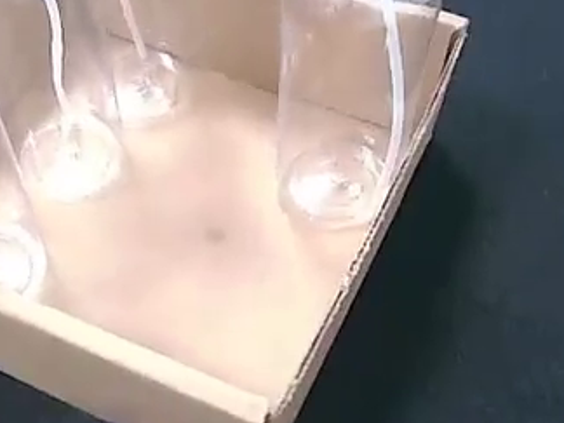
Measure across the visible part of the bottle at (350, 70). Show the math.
True size ≈ 3.9 cm
Endpoints: (283, 68), (422, 74)
Size in the image = √((422 - 283)² + (74 - 68)²) = 139 px
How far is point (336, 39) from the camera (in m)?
0.208
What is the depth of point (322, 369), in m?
0.244
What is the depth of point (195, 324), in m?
0.253
